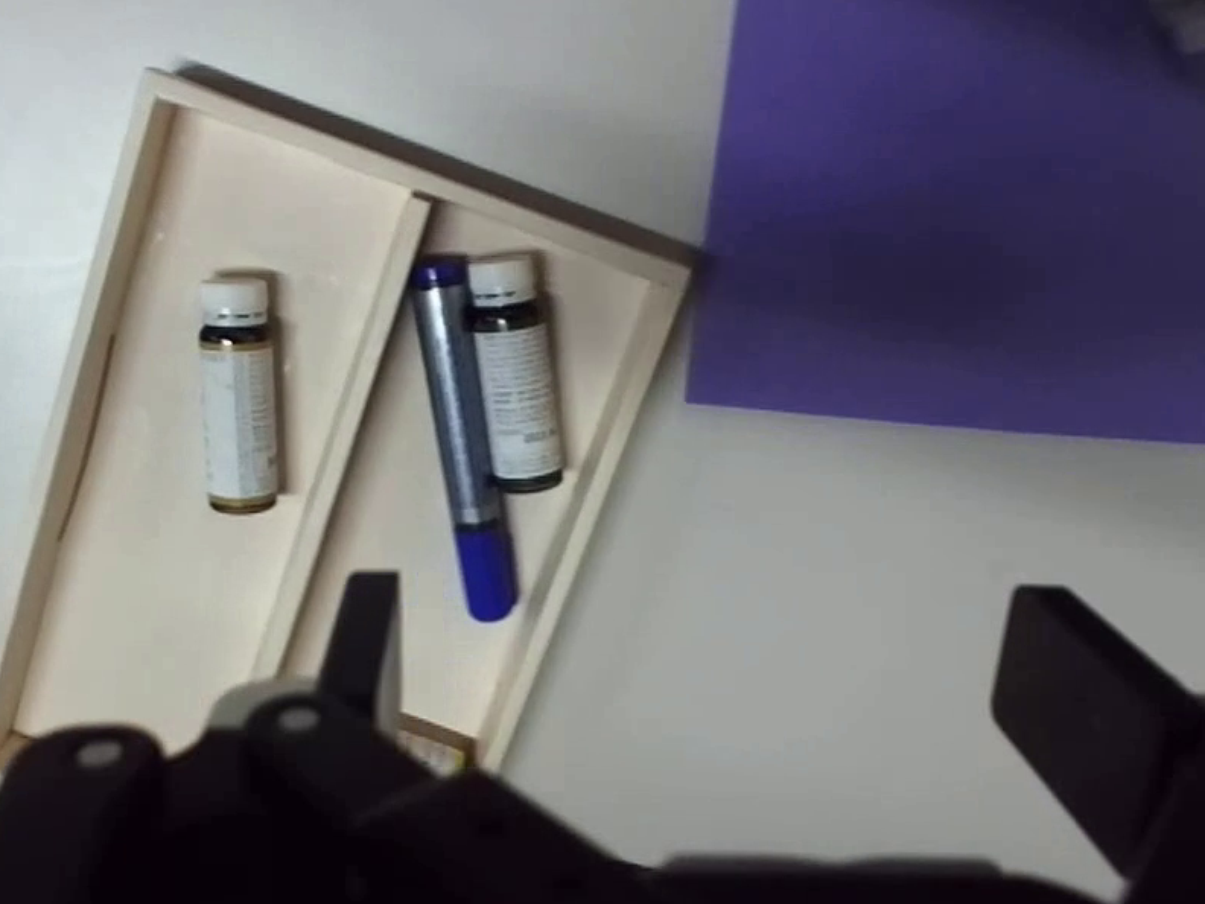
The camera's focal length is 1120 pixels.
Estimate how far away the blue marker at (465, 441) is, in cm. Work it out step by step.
Physical size ~ 13.1 cm
Edges: (435, 256), (494, 621)
Size in the image = sqrt((494 - 435)**2 + (621 - 256)**2) = 370 px
Depth = focal length * physical size / size in the image = 1120 * 13.1 / 370 = 39.7 cm
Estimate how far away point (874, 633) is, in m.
0.425
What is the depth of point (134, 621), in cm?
41.7
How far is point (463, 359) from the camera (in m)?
0.372
